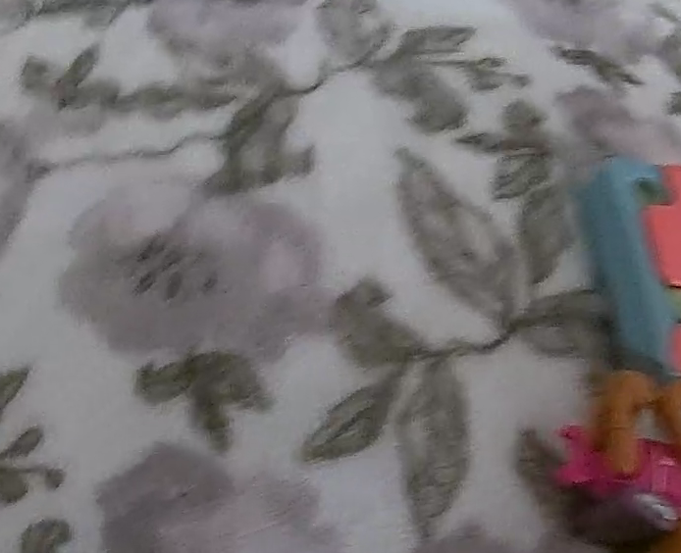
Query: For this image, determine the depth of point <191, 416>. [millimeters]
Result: around 148 mm
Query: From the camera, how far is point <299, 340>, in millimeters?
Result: around 159 mm
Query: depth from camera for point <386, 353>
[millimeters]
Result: around 160 mm
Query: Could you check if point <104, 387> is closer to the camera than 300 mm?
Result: yes
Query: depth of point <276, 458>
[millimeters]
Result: around 146 mm
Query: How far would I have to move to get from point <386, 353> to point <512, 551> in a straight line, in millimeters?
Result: around 63 mm
